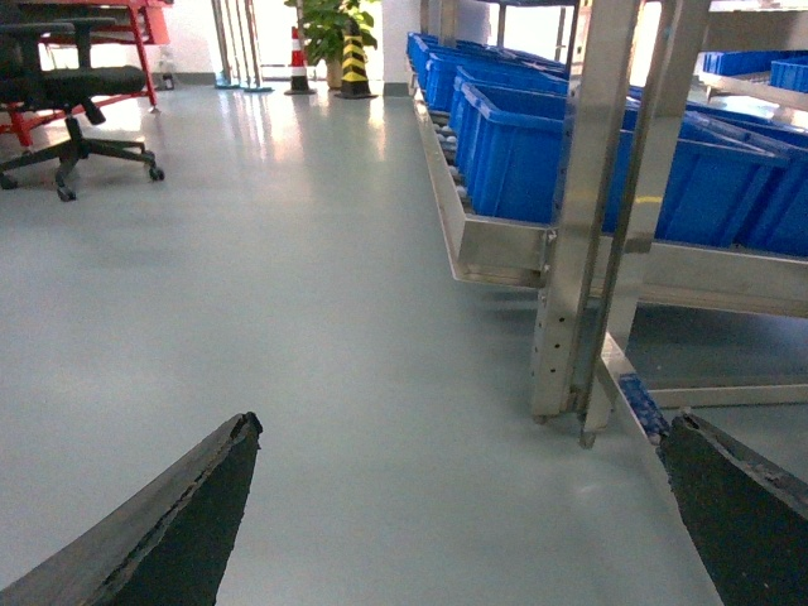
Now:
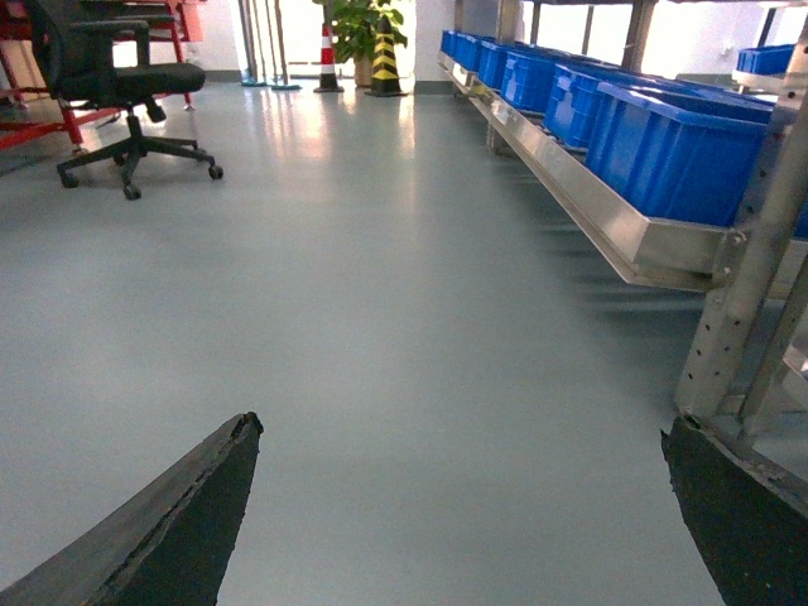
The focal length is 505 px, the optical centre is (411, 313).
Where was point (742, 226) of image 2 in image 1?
[555, 223]
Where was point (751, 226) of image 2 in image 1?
[559, 223]
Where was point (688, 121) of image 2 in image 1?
[498, 120]
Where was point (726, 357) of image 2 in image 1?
[557, 355]
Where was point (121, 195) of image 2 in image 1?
[57, 196]
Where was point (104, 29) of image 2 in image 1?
[22, 32]
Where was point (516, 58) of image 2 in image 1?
[432, 60]
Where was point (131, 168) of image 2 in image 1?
[67, 170]
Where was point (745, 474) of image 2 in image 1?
on the gripper
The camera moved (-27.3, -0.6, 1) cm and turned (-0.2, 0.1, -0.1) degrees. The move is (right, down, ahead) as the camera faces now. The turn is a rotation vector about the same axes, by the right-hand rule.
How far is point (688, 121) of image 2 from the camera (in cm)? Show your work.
In image 1: (498, 120)
Lens distortion: small
Corrected for the turn = (498, 120) rotated by (0.2, -0.1, 0.1) degrees = (498, 118)
Shift in x = 498 - 688 = -190 px
Pixels from centre = 498 - 411 = 87 px
Depth = (focal length × move right - pixels from centre × move ahead) / shift = (505 × (-27.3) - 87 × 1) / (-190) = (-13786.5 - 87) / (-190) = -13873.5 / (-190) = 73.0 cm
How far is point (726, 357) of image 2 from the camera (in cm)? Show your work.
In image 1: (557, 355)
Lens distortion: small
Corrected for the turn = (557, 355) rotated by (0.2, -0.1, 0.1) degrees = (556, 353)
Shift in x = 556 - 726 = -170 px
Pixels from centre = 556 - 411 = 145 px
Depth = (focal length × move right - pixels from centre × move ahead) / shift = (505 × (-27.3) - 145 × 1) / (-170) = (-13786.5 - 145) / (-170) = -13931.5 / (-170) = 82.0 cm
